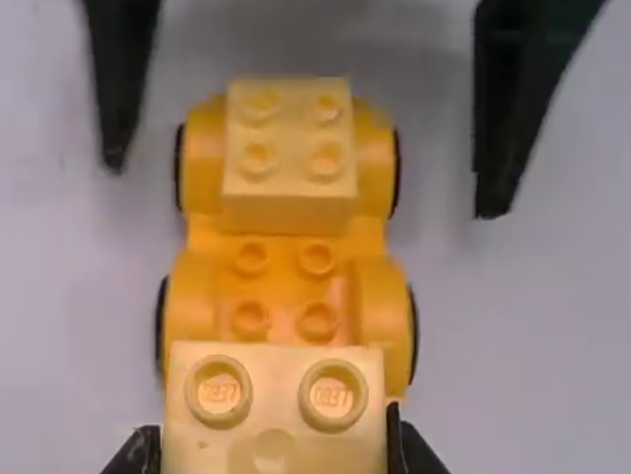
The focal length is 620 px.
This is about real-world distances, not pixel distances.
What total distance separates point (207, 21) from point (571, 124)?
130 mm

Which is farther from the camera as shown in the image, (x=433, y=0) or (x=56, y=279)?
(x=433, y=0)

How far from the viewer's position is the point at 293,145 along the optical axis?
14.9 centimetres

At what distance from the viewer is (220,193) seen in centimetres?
15.4

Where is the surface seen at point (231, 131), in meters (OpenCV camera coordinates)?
(-0.021, -0.026, 0.150)

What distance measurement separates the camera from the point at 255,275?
149 mm

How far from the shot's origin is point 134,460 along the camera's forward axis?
78mm

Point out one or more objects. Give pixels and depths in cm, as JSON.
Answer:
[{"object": "pale yellow held block", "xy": [274, 470], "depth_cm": 8.5}]

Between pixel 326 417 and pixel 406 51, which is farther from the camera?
pixel 406 51

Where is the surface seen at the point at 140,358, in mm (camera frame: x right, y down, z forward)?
(-46, 32, 161)

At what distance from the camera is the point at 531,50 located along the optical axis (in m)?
0.144

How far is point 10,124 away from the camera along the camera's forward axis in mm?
194

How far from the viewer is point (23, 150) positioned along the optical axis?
0.622 ft

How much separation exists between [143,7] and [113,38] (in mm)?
23

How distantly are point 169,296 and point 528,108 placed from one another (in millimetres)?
92

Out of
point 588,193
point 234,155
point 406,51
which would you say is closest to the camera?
point 234,155

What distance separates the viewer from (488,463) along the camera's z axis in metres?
0.155
